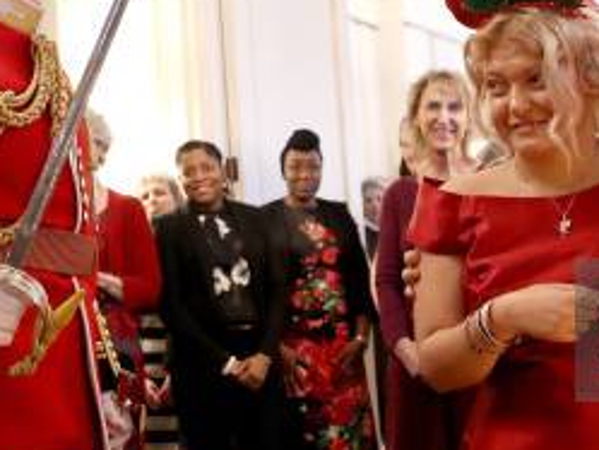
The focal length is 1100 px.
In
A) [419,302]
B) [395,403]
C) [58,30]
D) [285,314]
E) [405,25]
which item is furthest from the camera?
[405,25]

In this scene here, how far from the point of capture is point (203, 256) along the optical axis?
3.63 metres

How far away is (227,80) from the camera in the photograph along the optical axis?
168 inches

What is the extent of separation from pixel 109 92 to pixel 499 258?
325 cm

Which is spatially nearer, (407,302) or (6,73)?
(6,73)

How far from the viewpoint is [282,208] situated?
384 centimetres

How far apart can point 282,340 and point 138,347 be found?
1.67 ft

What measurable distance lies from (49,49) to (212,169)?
215cm

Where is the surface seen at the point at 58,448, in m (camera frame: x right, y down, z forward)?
(-0.29, 0.28, 1.43)

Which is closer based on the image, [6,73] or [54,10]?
[6,73]

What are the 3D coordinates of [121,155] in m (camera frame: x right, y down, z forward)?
(-0.69, -0.28, 4.43)

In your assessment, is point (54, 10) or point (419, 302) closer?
point (419, 302)

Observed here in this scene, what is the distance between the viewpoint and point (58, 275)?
1.48 meters

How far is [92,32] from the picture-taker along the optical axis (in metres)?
4.53

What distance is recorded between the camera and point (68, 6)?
4510 millimetres

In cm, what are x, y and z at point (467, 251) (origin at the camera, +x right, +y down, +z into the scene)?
(23, 4, 148)

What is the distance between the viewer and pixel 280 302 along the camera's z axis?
365 cm

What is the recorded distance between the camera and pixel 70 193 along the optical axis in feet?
5.05

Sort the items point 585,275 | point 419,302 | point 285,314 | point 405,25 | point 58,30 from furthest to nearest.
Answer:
point 405,25 > point 58,30 > point 285,314 > point 419,302 > point 585,275

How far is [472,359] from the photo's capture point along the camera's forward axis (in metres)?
1.36

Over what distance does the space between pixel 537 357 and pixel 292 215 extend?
2474 mm

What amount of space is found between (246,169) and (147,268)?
0.77 m

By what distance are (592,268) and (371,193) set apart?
4.73 meters
